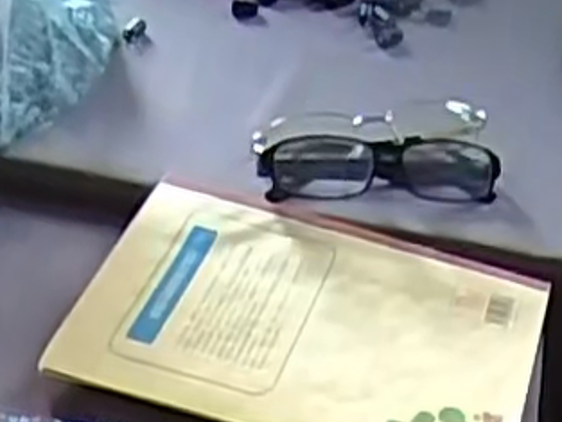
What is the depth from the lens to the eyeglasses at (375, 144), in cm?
58.7
